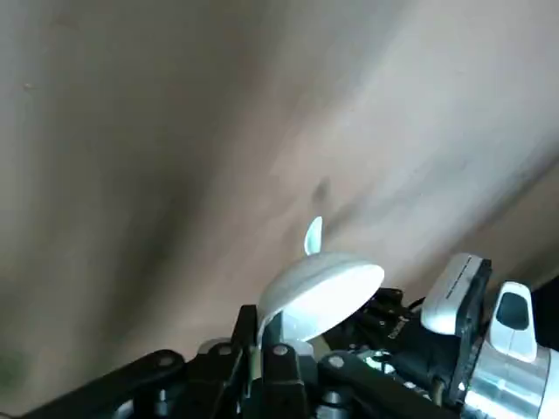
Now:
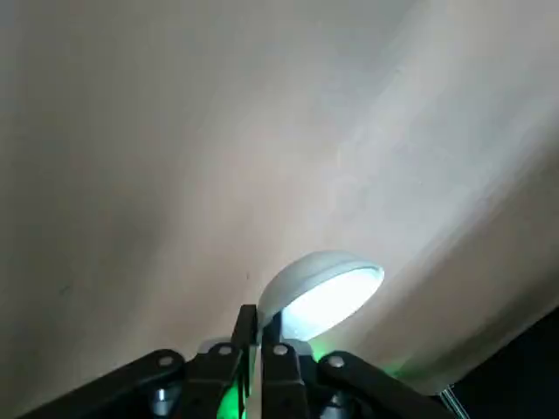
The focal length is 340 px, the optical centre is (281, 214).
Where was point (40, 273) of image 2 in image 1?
[150, 244]
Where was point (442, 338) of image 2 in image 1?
hidden
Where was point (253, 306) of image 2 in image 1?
on the gripper
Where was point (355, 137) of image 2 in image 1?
[416, 129]
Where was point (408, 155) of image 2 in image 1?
[458, 142]
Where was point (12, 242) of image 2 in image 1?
[135, 220]
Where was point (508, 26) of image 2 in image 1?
out of view
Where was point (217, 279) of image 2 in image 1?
[283, 248]
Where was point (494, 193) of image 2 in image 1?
[528, 172]
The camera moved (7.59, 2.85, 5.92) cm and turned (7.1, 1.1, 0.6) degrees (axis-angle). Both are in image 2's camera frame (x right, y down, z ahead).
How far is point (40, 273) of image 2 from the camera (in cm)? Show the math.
Same point in image 1: (150, 244)
Lens distortion: small
With the camera's turn undone = (150, 244) rotated by (-7.1, -1.1, -0.6) degrees = (140, 289)
Shift in x = 140 - 40 = 100 px
Pixels from centre = 140 - 281 = -141 px
Depth = (focal length × move right - pixels from centre × move ahead) / shift = (340 × 7.59 - (-141) × 5.92) / 100 = (2580.6 - (-834.72)) / 100 = 3415.32 / 100 = 34.2 cm
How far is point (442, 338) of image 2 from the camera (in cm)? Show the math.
Same point in image 1: hidden, so can't triangulate
Depth by eye ≈ 88.7 cm
